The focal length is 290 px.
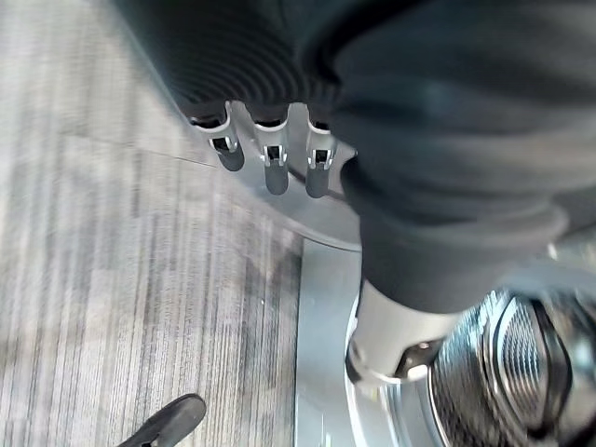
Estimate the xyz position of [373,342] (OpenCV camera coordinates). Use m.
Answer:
(0.022, 0.032, 0.091)

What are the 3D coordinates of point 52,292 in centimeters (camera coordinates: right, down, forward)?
(-39.0, 8.3, 45.1)

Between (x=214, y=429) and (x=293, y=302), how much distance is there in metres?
0.28

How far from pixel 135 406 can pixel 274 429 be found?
279mm

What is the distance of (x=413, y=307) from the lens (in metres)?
0.07

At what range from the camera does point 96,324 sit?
475mm

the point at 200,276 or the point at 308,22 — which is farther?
the point at 200,276

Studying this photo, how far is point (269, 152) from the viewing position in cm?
22.2

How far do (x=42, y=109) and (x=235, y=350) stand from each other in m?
0.52

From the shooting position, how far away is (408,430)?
40.3 cm

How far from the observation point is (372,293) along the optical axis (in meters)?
0.08

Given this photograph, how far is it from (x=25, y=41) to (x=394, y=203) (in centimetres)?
67.3

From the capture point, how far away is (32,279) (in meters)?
0.44

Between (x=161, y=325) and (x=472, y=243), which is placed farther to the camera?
(x=161, y=325)

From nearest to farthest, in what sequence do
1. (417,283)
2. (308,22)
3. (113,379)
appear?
(308,22)
(417,283)
(113,379)

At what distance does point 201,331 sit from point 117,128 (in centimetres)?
39.3

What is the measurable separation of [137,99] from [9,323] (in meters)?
0.41

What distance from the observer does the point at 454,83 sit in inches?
1.68

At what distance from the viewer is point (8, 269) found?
42.6 centimetres

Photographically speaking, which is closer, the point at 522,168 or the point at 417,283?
the point at 522,168

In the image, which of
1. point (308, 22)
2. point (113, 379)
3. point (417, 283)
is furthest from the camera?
point (113, 379)

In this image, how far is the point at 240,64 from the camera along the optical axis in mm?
56

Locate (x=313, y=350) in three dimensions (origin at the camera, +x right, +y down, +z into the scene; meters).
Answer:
(0.016, 0.210, 0.551)
